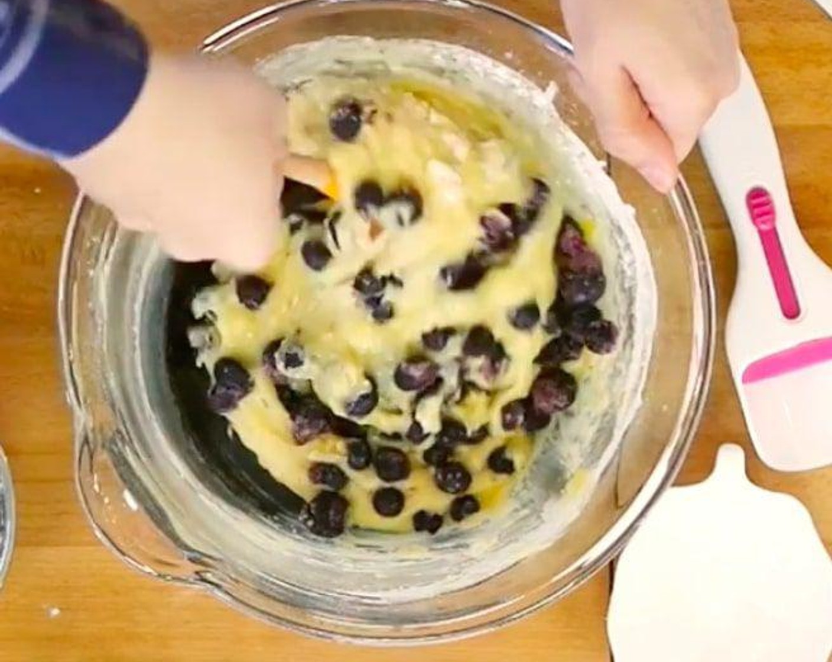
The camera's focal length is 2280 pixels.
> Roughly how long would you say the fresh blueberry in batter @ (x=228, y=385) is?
It's 18 mm long.
